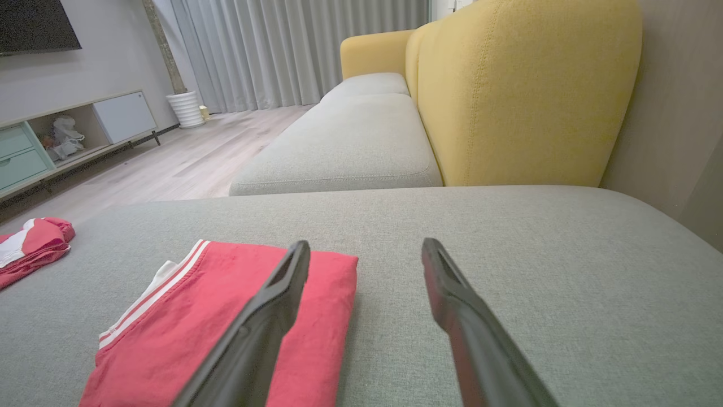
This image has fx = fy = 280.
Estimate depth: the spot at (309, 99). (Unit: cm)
373.3 cm, roughly.

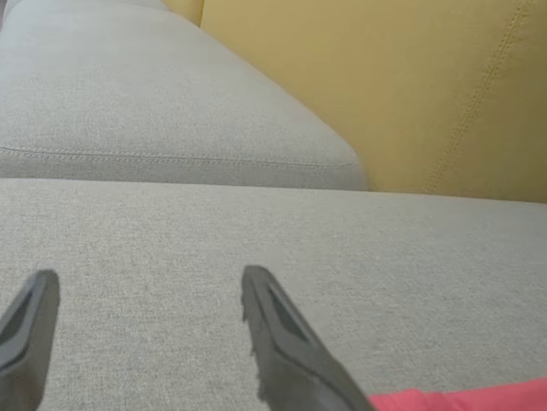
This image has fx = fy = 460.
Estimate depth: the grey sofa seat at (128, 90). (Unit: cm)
64.0 cm, roughly.

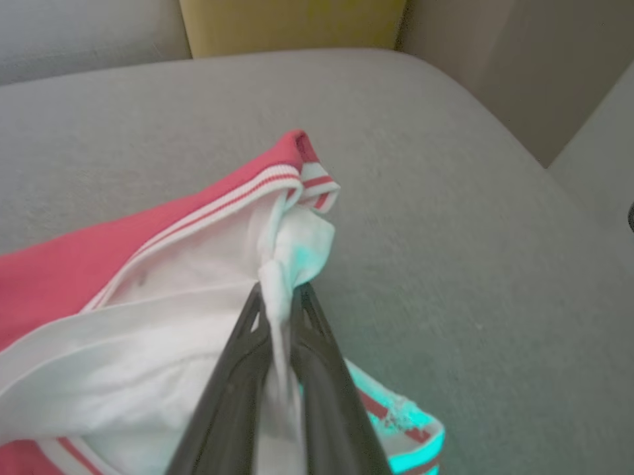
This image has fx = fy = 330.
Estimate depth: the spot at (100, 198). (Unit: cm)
20.1 cm, roughly.

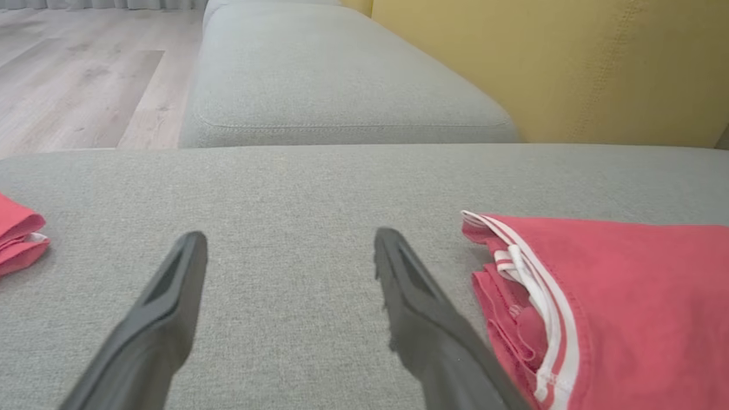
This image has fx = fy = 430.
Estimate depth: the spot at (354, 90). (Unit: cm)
72.1 cm, roughly.

